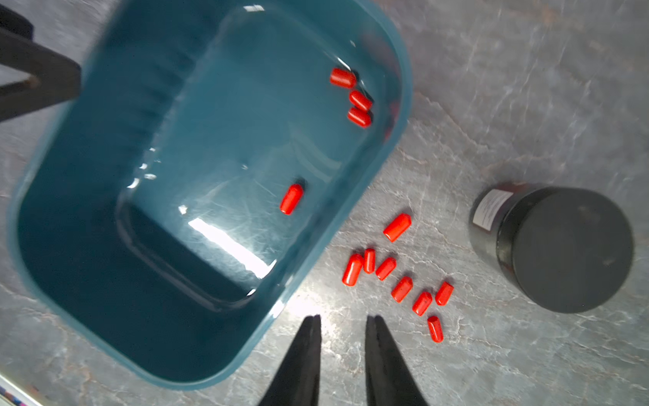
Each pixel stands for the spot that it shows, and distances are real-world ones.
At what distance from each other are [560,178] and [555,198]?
0.249 ft

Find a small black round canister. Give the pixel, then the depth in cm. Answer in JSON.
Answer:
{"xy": [569, 249], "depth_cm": 14.2}

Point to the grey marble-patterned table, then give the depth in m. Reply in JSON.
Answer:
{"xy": [569, 361], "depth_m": 0.210}

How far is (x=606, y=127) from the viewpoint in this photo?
0.595 ft

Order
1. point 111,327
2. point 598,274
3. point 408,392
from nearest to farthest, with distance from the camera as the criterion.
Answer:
point 408,392 → point 598,274 → point 111,327

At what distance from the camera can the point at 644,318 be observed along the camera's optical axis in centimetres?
19.9

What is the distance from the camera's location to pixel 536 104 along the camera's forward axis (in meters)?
0.184

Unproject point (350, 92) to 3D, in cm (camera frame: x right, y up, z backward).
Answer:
(2.1, 7.9, -19.2)

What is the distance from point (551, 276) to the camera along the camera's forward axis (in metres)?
0.145

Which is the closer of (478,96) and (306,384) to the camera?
(306,384)

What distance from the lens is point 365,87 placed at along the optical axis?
0.633 ft

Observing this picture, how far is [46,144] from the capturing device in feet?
0.530

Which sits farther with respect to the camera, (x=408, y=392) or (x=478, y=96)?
(x=478, y=96)

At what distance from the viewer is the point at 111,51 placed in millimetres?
158

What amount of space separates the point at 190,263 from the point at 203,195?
0.180ft

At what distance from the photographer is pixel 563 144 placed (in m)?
0.186

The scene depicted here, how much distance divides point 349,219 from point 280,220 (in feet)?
0.187

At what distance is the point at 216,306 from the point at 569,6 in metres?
0.350

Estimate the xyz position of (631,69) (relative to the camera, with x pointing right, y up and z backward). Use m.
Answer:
(0.231, 0.093, -0.174)
